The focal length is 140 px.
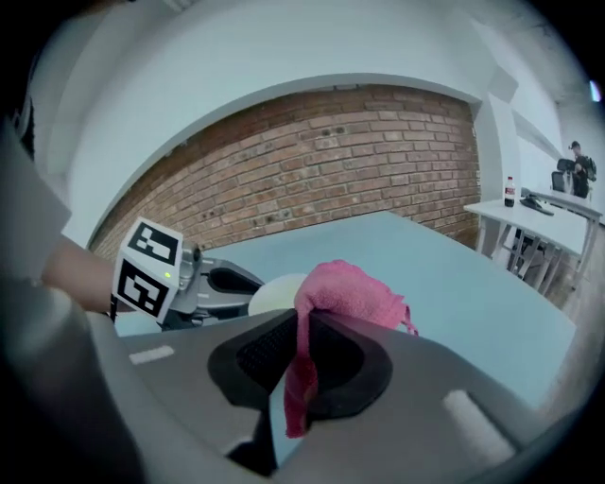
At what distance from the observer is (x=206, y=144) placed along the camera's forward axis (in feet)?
1.947

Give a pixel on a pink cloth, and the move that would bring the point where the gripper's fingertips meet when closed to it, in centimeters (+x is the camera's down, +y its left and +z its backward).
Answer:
(345,292), offset (-1.6, -3.7, 0.4)

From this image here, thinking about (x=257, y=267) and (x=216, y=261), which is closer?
(x=216, y=261)

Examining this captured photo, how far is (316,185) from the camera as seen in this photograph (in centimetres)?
66.7

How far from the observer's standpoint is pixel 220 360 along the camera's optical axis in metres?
0.042

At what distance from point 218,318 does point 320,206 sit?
642 mm

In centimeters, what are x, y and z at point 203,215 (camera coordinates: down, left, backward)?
(-16.1, 59.3, -73.4)

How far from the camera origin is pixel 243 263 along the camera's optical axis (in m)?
0.492

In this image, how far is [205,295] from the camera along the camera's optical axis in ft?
0.466

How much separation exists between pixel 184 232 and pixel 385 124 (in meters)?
1.305

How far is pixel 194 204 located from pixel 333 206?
2.610 ft

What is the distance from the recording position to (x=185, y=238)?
793mm

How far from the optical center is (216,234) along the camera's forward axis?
0.775 m

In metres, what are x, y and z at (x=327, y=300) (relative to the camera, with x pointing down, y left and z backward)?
(0.042, -0.016, -0.100)

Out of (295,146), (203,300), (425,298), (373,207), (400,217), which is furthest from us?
(373,207)

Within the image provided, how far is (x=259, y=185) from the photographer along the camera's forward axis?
0.675 meters

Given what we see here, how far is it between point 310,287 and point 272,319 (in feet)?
0.118

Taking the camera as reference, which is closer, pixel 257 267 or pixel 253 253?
pixel 257 267
